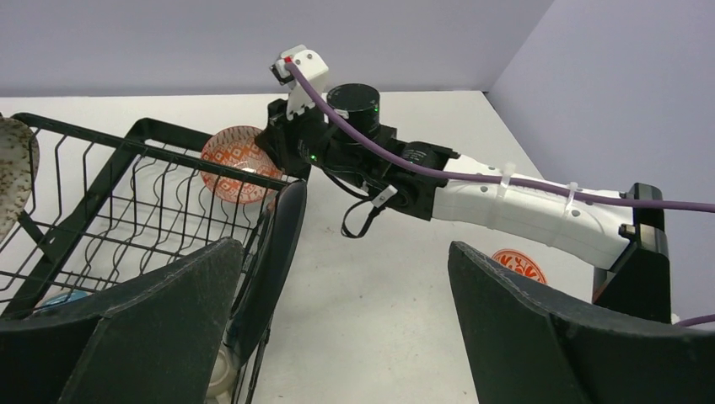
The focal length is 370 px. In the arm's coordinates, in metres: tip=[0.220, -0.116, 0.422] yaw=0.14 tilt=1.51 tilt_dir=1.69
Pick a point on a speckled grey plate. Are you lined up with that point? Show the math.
Speckled grey plate: at (16, 134)
Spot straight below the gripper: (258, 396)
Gap right in the image: about -0.239 m
Gap up in the image: about 0.144 m
Image right, in the arm's axes = (cos(yaw), sin(yaw)) = (cos(0.14), sin(0.14)) = (0.990, 0.140)
Image up, in the arm's axes = (-sin(yaw), cos(yaw)) = (-0.140, 0.990)
Move = gap right * image right + gap up * image up = -0.239 * (0.990, 0.140) + 0.144 * (-0.140, 0.990) = (-0.257, 0.109) m
New position = tip + move = (0.220, -0.116) + (-0.257, 0.109) = (-0.037, -0.007) m
Distance to move = sqrt((-0.257)^2 + 0.109^2) = 0.279 m
Lined up (within 0.02 m)? 0.279 >= 0.02, so no
